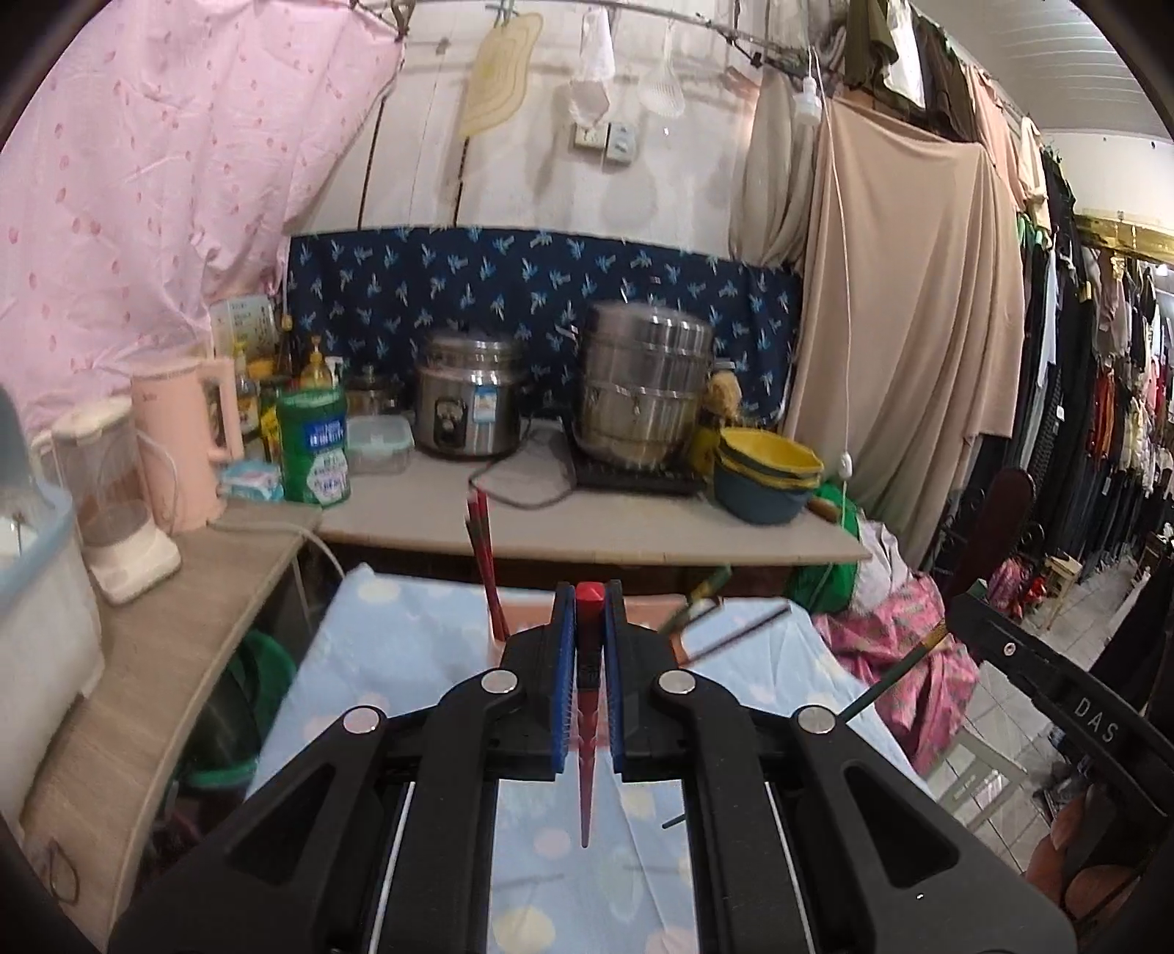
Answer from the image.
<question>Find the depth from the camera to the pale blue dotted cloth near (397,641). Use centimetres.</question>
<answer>46</answer>
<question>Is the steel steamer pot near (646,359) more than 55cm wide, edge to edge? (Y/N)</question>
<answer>N</answer>
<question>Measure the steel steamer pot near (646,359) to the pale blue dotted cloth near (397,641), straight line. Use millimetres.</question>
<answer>629</answer>
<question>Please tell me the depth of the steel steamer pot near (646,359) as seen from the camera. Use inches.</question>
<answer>32</answer>
